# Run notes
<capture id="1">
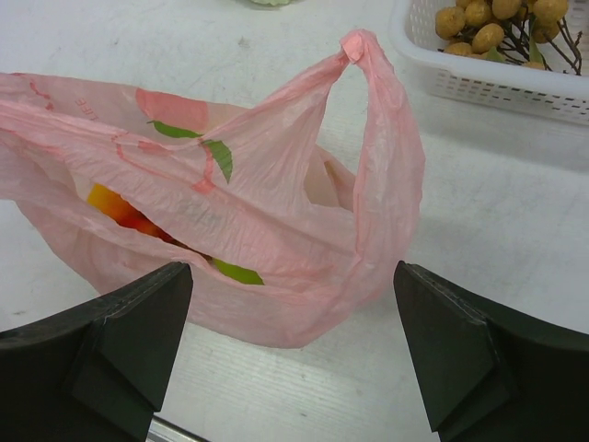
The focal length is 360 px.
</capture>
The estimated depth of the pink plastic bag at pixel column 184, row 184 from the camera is 0.239 m.
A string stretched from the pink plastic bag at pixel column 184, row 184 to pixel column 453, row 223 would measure 0.255 m.
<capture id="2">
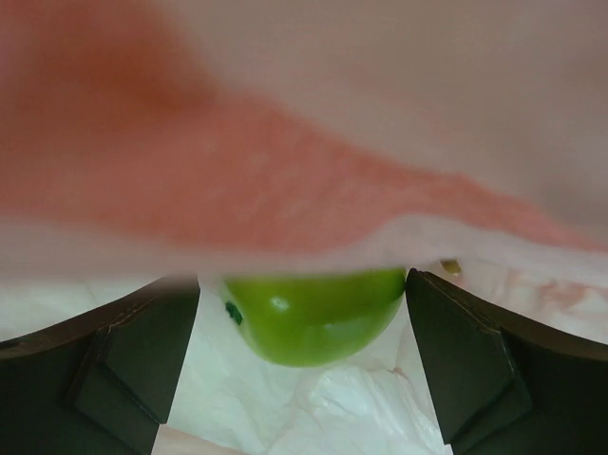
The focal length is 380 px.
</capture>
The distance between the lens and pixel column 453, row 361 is 0.103 m.
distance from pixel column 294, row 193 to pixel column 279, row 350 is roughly 0.065 m
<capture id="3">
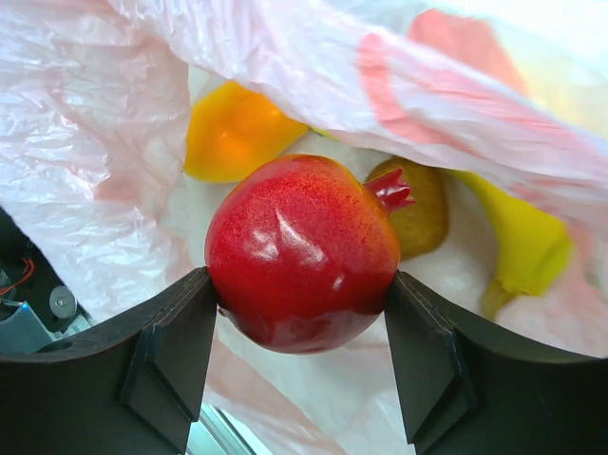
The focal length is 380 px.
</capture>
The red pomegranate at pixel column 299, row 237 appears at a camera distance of 0.113 m.
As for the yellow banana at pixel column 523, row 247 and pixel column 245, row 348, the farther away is pixel column 245, row 348.
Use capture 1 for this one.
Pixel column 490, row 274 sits 0.333 m from the camera.
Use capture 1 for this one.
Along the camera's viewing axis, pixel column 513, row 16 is 0.310 m out.
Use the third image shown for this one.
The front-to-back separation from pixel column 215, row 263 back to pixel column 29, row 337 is 0.222 m.
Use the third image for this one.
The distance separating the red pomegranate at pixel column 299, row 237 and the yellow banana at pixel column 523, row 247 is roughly 0.157 m.
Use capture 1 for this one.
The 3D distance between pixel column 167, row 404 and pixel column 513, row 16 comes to 0.491 m.
